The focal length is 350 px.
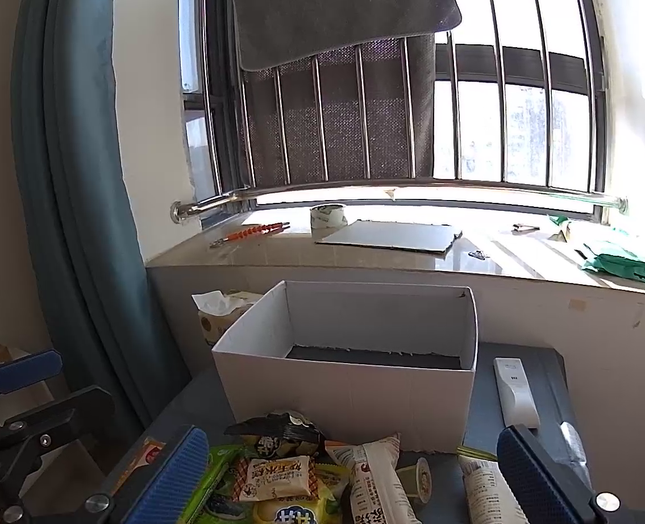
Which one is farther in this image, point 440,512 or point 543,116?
point 543,116

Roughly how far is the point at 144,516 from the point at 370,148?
99.2cm

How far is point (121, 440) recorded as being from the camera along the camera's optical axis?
79.4cm

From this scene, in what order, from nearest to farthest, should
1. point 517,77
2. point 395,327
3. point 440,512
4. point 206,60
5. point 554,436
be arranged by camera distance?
1. point 440,512
2. point 554,436
3. point 395,327
4. point 517,77
5. point 206,60

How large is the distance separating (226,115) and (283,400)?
3.451 ft

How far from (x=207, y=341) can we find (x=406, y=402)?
0.41 m

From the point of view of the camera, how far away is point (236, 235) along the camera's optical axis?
88.9cm

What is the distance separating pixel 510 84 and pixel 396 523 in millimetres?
972

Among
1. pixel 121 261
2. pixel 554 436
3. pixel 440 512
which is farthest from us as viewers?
pixel 121 261

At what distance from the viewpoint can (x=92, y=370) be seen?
27.97 inches

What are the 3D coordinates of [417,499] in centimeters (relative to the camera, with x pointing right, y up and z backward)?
(8.8, -22.0, -26.4)

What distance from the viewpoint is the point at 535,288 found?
0.48 meters

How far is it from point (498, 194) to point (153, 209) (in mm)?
984

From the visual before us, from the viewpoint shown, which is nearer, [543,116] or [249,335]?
[249,335]

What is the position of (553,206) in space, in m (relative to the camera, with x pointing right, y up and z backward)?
(0.699, 0.204, -0.906)

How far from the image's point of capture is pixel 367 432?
1.159ft

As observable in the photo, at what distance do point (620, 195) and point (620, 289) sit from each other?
50.8cm

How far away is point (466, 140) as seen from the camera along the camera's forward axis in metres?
0.85

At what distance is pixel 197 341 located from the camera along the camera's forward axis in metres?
0.80

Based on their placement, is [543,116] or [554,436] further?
[543,116]

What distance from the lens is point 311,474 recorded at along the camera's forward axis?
0.28 metres

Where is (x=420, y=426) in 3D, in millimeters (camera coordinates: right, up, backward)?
(103, -171, -329)

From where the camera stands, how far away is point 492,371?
0.46m
